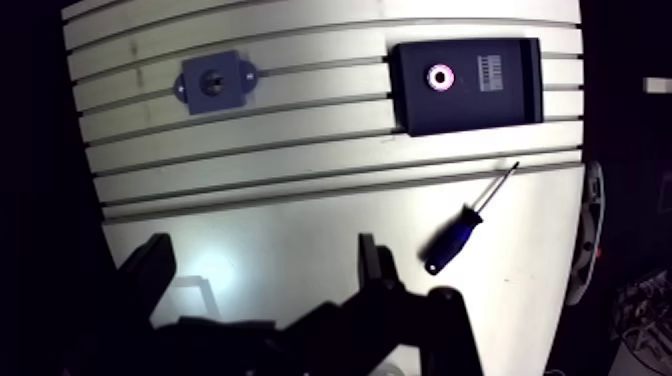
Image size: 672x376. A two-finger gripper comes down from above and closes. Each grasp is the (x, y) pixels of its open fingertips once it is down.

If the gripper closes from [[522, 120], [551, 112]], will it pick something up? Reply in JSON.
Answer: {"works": false, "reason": "off_balance"}

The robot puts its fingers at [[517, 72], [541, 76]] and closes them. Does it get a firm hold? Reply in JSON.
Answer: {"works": true}

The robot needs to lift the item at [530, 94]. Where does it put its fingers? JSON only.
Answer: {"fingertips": [[513, 81], [545, 76]]}

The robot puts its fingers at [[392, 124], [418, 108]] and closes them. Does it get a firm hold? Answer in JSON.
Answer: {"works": true}

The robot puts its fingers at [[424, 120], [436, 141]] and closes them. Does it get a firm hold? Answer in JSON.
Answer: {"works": true}

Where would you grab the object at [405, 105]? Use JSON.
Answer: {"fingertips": [[391, 116], [417, 97]]}

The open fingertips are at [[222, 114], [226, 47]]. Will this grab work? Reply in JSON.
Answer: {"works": true}

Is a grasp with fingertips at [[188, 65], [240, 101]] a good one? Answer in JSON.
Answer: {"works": false, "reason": "too_narrow"}

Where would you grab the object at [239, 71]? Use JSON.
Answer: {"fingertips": [[209, 50], [219, 115]]}

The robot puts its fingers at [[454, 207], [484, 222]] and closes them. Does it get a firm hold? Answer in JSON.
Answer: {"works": true}

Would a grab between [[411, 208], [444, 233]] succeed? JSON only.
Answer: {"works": false, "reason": "finger_hits_object"}

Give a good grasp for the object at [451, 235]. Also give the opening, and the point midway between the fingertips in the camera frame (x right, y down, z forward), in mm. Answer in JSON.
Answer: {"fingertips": [[442, 217], [467, 248]], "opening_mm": 69, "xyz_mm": [185, 52, 554]}

